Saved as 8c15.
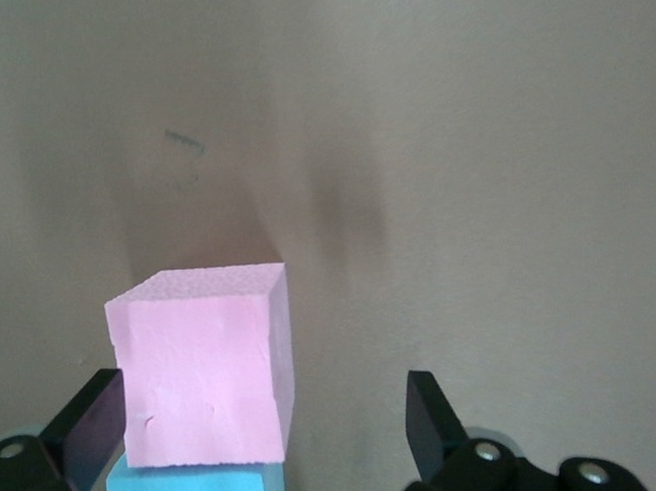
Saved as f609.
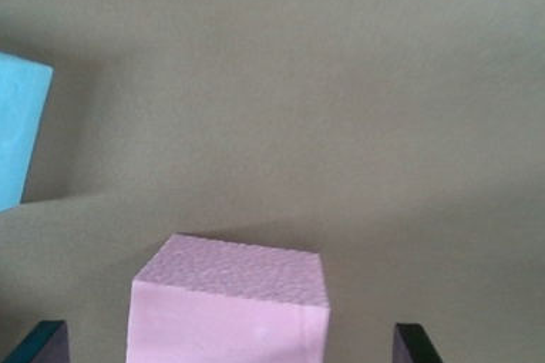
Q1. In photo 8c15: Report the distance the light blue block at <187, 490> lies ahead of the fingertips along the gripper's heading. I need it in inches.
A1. 0.3 in

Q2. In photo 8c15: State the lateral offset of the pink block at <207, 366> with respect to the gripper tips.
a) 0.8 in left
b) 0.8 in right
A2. a

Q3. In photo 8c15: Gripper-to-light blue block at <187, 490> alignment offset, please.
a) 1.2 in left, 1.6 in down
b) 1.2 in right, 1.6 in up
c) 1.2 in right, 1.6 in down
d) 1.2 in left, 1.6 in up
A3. a

